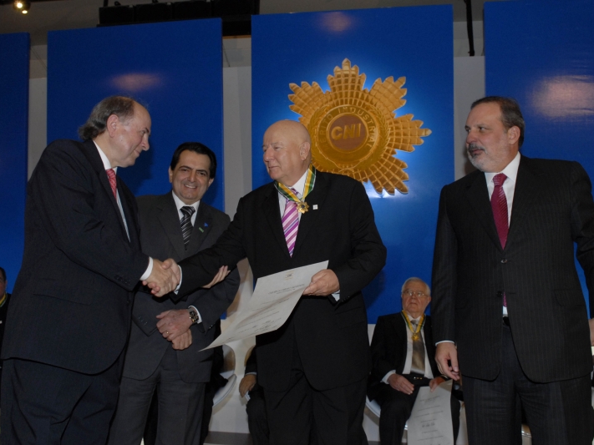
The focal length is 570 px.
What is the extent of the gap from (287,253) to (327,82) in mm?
2633

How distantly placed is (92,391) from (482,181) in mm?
1974

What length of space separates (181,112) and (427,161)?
220 centimetres

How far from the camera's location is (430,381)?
436cm

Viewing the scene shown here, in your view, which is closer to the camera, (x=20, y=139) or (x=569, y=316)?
(x=569, y=316)

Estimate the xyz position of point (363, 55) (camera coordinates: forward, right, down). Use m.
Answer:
(4.88, 0.57, -1.43)

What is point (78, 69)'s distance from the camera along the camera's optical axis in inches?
207

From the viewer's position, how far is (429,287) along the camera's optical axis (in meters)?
4.74

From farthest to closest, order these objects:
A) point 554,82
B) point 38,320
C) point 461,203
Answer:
point 554,82 > point 461,203 > point 38,320

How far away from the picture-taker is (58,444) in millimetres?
2271

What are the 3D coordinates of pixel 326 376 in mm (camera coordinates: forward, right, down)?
(2511, 129, 681)

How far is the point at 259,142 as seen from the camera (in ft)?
16.0

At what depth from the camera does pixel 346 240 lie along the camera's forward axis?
270 centimetres

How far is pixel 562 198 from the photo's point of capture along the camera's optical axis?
2.48 meters

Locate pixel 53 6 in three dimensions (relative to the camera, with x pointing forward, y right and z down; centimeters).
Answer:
(681, -291, -258)

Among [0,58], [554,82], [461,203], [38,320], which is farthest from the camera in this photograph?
[0,58]

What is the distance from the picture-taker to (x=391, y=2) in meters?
6.50

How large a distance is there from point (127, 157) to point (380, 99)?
8.73 feet

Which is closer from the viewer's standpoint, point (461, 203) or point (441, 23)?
point (461, 203)

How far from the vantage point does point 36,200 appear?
2.40 m

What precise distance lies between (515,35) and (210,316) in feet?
11.2

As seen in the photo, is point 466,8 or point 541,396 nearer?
point 541,396

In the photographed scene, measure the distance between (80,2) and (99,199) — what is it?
17.1 feet
